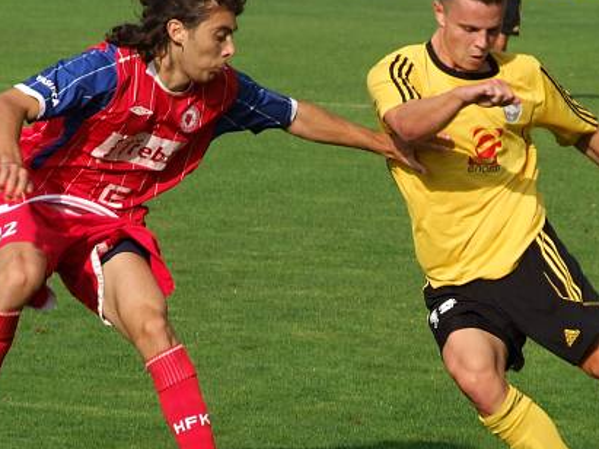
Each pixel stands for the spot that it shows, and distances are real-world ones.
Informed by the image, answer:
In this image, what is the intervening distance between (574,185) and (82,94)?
1820cm

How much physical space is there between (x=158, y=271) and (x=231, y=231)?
12.6 m

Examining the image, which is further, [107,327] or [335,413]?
[107,327]

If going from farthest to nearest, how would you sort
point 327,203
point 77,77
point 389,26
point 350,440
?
point 389,26, point 327,203, point 350,440, point 77,77

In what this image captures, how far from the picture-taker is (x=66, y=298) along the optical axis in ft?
75.0

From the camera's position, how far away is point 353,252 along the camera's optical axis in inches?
1022

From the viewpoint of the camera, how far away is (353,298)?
2306 centimetres

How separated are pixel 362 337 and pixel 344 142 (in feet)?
18.9

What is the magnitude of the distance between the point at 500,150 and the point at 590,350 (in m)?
0.80

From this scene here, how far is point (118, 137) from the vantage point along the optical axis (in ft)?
47.7

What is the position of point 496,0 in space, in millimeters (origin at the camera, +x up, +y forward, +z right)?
(767, 13835, 674)

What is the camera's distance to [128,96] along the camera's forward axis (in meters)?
14.3

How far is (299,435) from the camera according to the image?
1699 cm

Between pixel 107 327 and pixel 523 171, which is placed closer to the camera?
pixel 523 171

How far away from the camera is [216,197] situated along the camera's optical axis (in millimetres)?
30136

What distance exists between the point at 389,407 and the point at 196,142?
10.9ft

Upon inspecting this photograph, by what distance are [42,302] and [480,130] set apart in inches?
70.0

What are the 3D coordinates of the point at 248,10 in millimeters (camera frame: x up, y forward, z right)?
(3406, 64448, -814)

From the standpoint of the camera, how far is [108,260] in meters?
14.6

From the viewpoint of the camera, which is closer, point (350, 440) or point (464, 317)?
point (464, 317)

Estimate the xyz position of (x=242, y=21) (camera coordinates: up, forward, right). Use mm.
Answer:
(3017, 59949, -843)

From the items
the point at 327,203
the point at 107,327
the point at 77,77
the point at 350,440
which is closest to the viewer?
the point at 77,77

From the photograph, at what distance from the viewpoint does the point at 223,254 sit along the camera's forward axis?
84.2 ft
